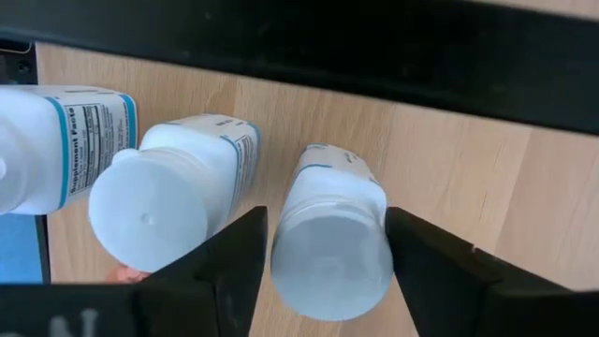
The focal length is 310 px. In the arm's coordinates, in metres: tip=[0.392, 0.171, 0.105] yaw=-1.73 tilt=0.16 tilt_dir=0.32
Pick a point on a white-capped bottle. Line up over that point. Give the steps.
White-capped bottle: pixel (332, 247)
Where the gripper would land: (326, 218)
Offset right in the image ≈ 0.002 m
Offset up in the image ≈ -0.002 m
Image right, in the arm's axes = (cos(yaw), sin(yaw)) = (cos(-1.73), sin(-1.73)) = (-0.159, -0.987)
Image up, in the arm's axes = (-sin(yaw), cos(yaw)) = (0.987, -0.159)
Move = offset right × image right + offset up × image up = 0.002 × (-0.159, -0.987) + (-0.002) × (0.987, -0.159) = (-0.002, -0.002) m
Target = tip + move = (0.392, 0.171) + (-0.002, -0.002) = (0.390, 0.169) m
Length of the move = √((-0.002)² + (-0.002)²) = 0.003 m
Already lined up (within 0.02 m)? 0.003 < 0.02, so yes
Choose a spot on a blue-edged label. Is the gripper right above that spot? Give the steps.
Blue-edged label: pixel (65, 144)
Where the gripper would land: (326, 218)
Offset right in the image ≈ -0.105 m
Offset up in the image ≈ 0.024 m
Image right, in the arm's axes = (cos(yaw), sin(yaw)) = (cos(-1.73), sin(-1.73)) = (-0.159, -0.987)
Image up, in the arm's axes = (-sin(yaw), cos(yaw)) = (0.987, -0.159)
Move = offset right × image right + offset up × image up = -0.105 × (-0.159, -0.987) + 0.024 × (0.987, -0.159) = (0.040, 0.100) m
Target = tip + move = (0.392, 0.171) + (0.040, 0.100) = (0.432, 0.271) m
Length of the move = √(0.040² + 0.100²) = 0.108 m
Lined up (within 0.02 m)? 0.108 ≥ 0.02, so no
